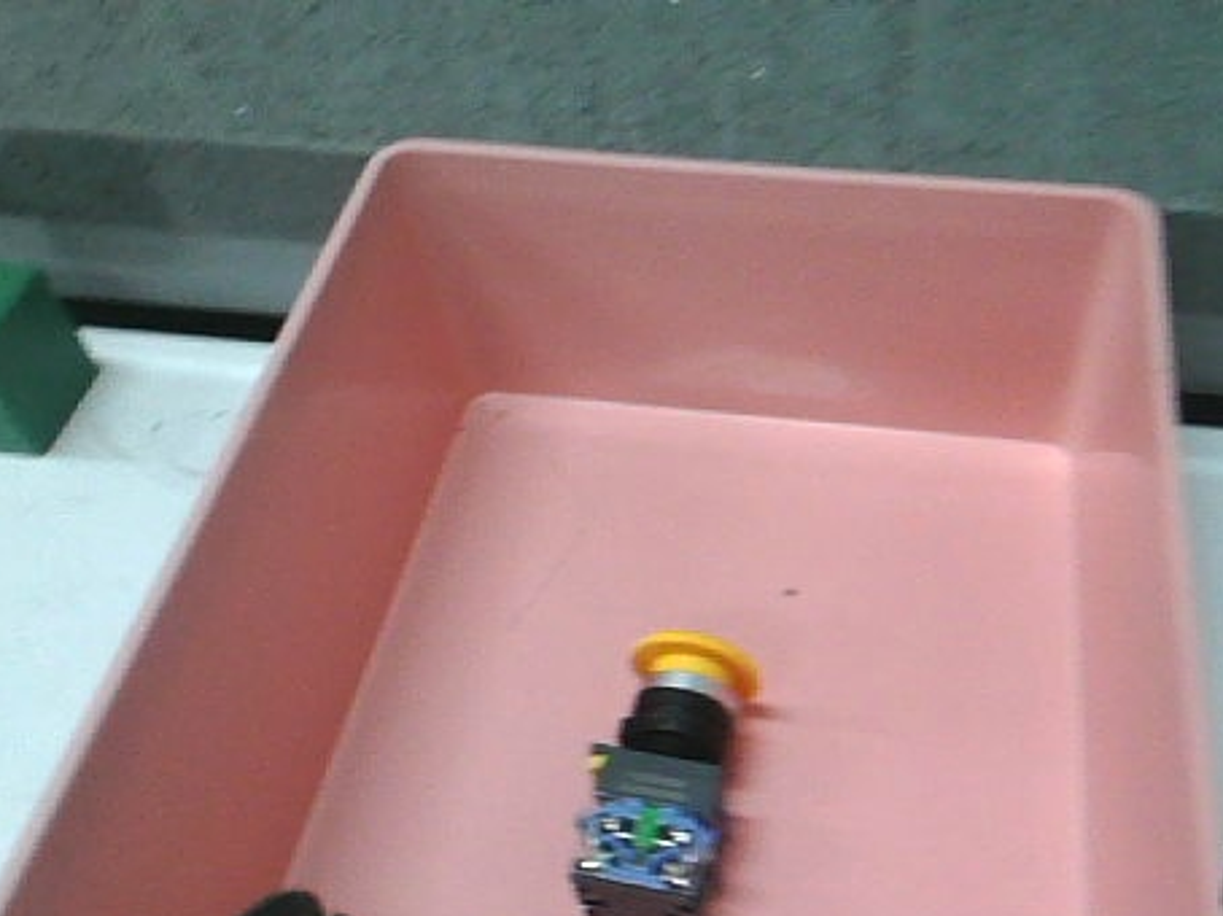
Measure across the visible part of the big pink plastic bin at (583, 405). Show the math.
True size: about 23.6 cm
Edges: (101, 717), (1197, 717)
Size in the image = 1197 - 101 = 1096 px
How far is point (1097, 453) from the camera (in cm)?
41.7
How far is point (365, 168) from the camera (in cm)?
43.3
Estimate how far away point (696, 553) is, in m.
0.438
